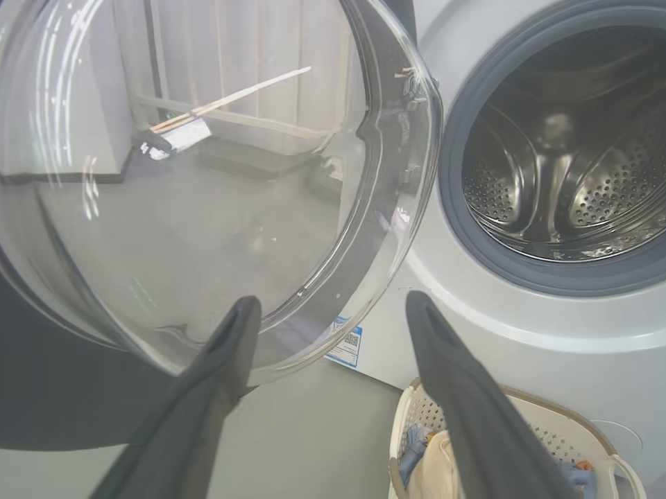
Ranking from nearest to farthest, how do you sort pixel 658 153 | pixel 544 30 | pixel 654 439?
pixel 544 30 → pixel 654 439 → pixel 658 153

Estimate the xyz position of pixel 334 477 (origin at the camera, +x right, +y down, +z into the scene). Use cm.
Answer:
(0.3, 35.1, 50.0)

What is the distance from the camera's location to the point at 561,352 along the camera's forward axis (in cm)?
45.9

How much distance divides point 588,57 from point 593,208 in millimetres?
283

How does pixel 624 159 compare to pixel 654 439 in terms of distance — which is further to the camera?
pixel 624 159

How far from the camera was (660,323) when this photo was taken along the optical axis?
1.324 ft

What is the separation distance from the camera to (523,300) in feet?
1.56

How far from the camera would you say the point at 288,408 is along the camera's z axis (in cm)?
59.5

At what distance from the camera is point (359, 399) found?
62.1cm

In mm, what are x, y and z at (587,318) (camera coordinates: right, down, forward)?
(349, 95, 444)

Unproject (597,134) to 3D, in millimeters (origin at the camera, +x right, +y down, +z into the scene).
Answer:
(508, -221, 634)

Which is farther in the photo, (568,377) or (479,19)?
(568,377)

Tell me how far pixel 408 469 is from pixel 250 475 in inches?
9.30

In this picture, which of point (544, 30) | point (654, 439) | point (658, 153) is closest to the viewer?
point (544, 30)

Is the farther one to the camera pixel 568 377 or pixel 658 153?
pixel 658 153

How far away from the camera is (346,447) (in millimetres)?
541

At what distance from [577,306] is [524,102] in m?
0.43

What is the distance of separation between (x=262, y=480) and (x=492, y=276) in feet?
1.49

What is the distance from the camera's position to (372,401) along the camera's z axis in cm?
62.0

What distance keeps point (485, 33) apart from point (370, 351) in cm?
50.3

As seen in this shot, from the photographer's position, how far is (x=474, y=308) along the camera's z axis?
509 millimetres

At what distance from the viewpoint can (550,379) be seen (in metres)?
0.48

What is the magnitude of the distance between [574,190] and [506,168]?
0.457 ft
